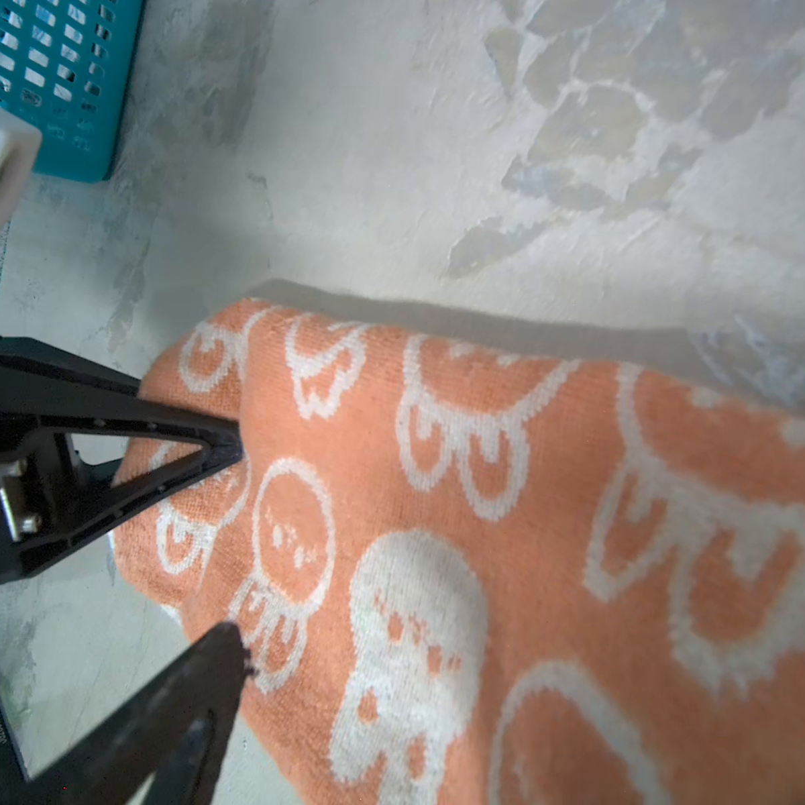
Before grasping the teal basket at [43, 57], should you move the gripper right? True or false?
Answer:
false
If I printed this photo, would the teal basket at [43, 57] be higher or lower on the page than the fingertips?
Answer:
higher
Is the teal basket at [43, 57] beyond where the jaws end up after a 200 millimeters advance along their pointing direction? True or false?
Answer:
true
